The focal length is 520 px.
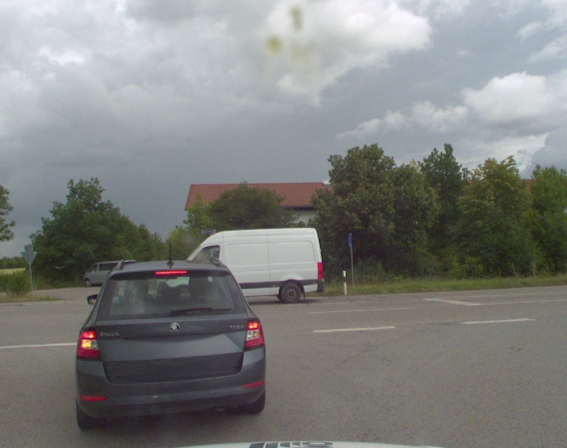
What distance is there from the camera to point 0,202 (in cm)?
3045

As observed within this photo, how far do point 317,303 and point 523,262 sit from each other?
1793cm

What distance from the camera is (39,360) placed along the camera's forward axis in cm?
783

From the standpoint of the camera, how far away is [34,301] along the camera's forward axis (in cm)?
2564

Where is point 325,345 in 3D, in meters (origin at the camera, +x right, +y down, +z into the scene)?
(0.70, 1.97, 8.43)

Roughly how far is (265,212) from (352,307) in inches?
866

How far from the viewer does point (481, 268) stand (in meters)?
29.8

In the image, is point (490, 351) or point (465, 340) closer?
point (490, 351)

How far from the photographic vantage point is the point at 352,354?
7513 millimetres

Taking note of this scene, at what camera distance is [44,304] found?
23.5 metres

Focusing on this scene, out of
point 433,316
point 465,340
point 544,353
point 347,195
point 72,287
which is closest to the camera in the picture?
point 544,353

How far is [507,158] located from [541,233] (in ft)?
16.4

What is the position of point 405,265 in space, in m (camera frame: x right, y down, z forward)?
(8.28, 2.81, 34.77)

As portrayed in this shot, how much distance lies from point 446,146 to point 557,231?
1178 centimetres

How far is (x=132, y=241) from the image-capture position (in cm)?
6805

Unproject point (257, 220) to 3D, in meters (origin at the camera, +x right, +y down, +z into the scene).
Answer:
(-1.74, -0.24, 36.65)

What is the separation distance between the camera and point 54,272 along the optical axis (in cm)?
4300

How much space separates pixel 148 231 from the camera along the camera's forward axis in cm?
7620

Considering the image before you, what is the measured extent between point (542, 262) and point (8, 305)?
2870 centimetres

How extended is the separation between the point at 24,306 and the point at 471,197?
25.3m

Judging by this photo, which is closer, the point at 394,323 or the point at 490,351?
the point at 490,351

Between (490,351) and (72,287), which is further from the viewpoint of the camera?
(72,287)

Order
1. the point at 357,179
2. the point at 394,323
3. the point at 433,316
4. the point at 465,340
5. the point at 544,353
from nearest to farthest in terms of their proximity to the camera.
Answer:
the point at 544,353
the point at 465,340
the point at 394,323
the point at 433,316
the point at 357,179
